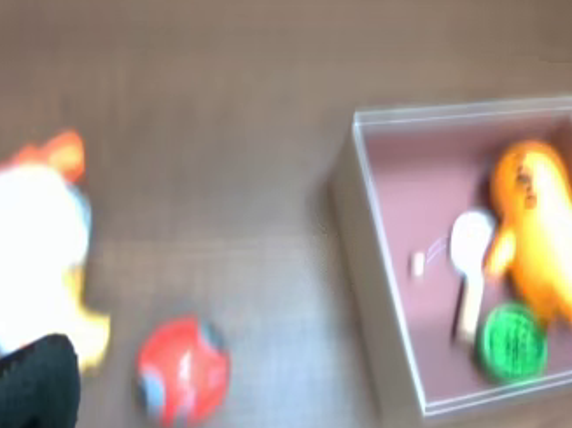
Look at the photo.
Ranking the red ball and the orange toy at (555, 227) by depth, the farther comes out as the orange toy.
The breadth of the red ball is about 0.051 meters.
